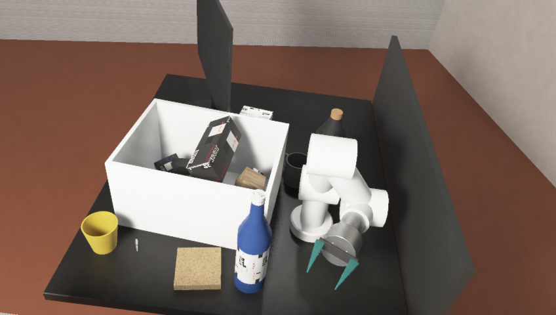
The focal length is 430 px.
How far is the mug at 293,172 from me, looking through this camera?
1.31 m.

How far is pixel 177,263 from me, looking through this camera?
1.07 m.

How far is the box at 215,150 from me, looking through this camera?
1.07 m.

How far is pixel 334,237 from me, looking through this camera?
0.91 m.

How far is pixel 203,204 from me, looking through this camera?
1.05 m.

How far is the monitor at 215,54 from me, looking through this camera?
1.32 m.

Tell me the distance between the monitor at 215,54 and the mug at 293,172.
0.43 m.

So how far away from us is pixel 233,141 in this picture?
1.16 m.

